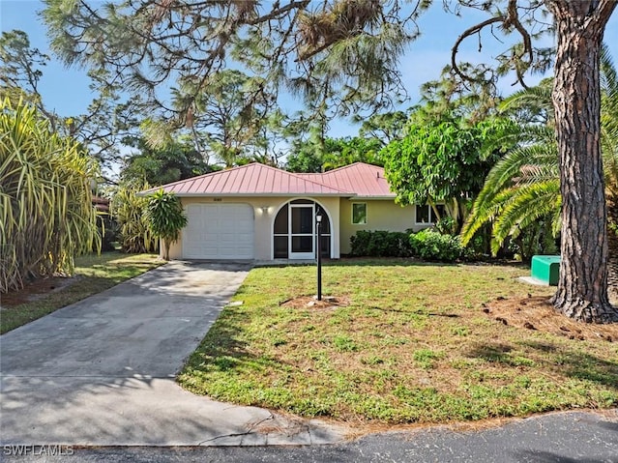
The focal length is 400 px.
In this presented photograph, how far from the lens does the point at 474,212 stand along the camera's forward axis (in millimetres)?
10939

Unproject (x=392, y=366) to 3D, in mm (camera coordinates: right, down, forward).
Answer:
(953, 1552, 4538)

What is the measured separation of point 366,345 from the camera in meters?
5.26

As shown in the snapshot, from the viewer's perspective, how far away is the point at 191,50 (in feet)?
23.8

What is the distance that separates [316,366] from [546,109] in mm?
8560

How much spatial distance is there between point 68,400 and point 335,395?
2.53 meters

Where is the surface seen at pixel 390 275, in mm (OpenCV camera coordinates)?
(2290, 1254, 11161)

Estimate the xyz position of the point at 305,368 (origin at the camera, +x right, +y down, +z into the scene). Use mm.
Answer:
(-44, 1555, 4484)

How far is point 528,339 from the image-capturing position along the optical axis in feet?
17.9

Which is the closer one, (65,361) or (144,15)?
(65,361)

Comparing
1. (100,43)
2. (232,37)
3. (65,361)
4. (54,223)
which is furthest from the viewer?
(54,223)

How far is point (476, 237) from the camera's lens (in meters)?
14.2

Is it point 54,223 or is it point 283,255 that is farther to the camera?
point 283,255

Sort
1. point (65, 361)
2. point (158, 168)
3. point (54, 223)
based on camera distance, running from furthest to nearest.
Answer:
point (158, 168), point (54, 223), point (65, 361)

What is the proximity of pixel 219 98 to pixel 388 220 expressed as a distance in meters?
10.8

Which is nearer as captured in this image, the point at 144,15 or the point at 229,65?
the point at 144,15

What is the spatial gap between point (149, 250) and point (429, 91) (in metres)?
13.3

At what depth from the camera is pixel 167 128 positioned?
7.33m

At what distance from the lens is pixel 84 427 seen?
10.8 ft

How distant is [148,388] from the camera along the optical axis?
4.05 m

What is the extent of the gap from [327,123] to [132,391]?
6.49m

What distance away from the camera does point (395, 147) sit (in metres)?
15.2

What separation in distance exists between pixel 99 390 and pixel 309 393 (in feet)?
6.95
